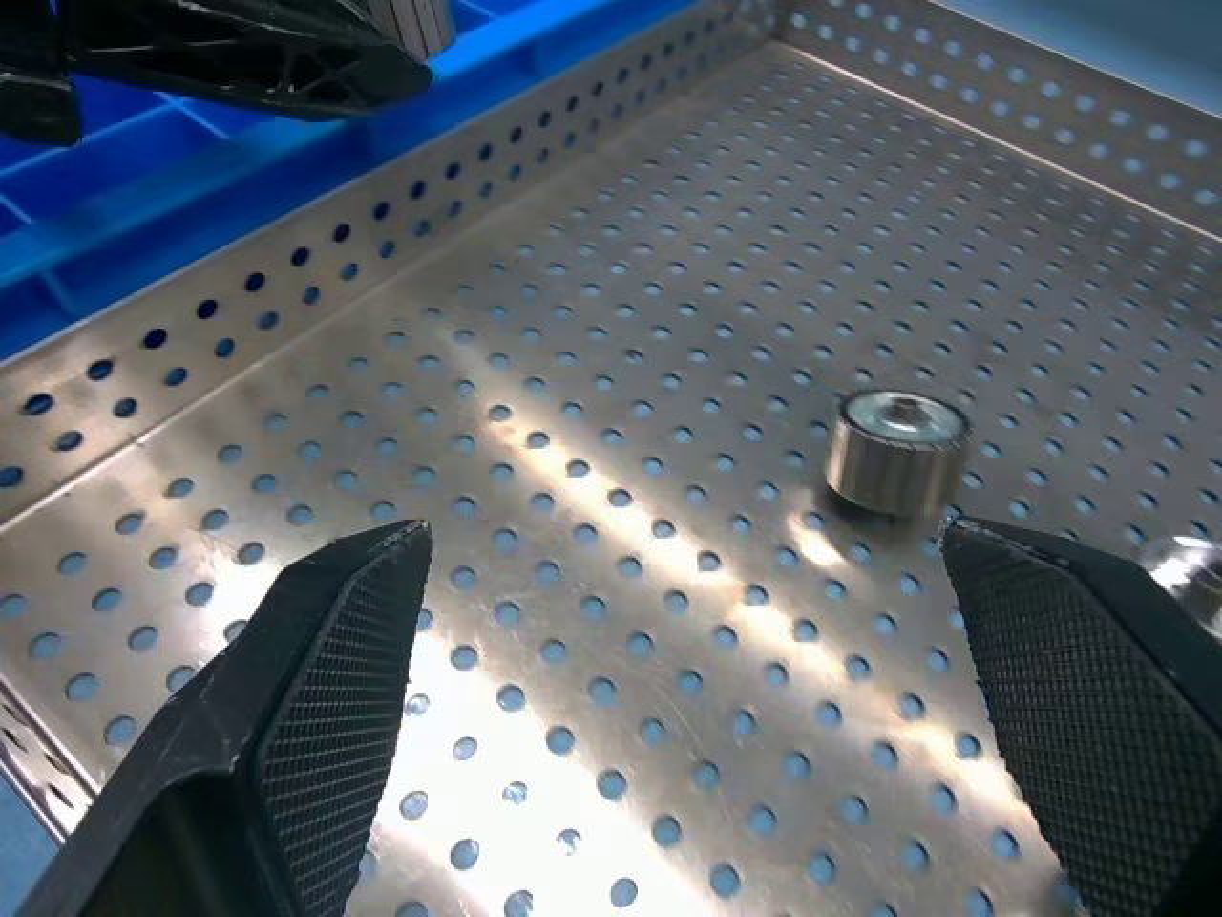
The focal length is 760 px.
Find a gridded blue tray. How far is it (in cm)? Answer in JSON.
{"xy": [176, 201], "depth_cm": 19.9}
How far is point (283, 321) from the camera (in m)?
0.248
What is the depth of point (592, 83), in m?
0.306
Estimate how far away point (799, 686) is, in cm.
19.9
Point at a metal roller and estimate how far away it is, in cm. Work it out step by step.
Position in the image: (898, 440)
Endpoints: (834, 438), (960, 467)
Span in pixels = sqrt((960 - 834)^2 + (467 - 438)^2) = 129 px
Actual span ≈ 3.5 cm
Depth = focal length * actual span / span in pixels = 760 * 3.5 / 129 = 20.6 cm
